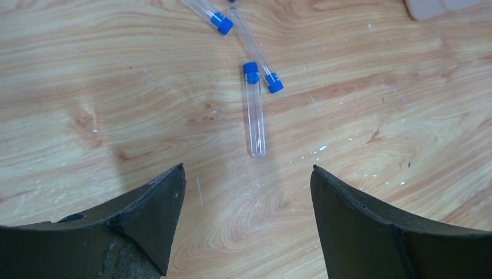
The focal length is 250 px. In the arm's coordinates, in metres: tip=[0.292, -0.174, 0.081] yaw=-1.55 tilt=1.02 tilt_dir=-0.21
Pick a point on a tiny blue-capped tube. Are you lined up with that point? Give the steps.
Tiny blue-capped tube: pixel (217, 17)
Where the gripper would land, going straight down: (217, 168)
Offset right in the picture ≈ -0.007 m
Offset up in the picture ≈ 0.128 m
Picture right, in the arm's axes = (cos(yaw), sin(yaw)) = (cos(-1.55), sin(-1.55)) = (0.021, -1.000)
Picture up, in the arm's axes = (-sin(yaw), cos(yaw)) = (1.000, 0.021)
Move = offset right × picture right + offset up × picture up = -0.007 × (0.021, -1.000) + 0.128 × (1.000, 0.021) = (0.128, 0.010) m
Goal = tip + move = (0.292, -0.174) + (0.128, 0.010) = (0.420, -0.164) m
Distance to move = √(0.128² + 0.010²) = 0.128 m
Lined up (within 0.02 m)? 0.128 ≥ 0.02, so no
